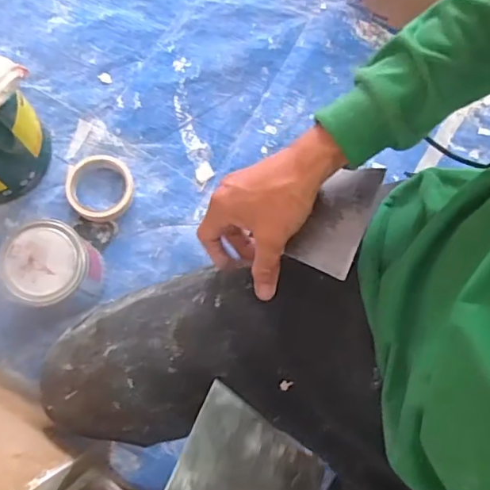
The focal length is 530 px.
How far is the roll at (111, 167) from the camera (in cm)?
76.6
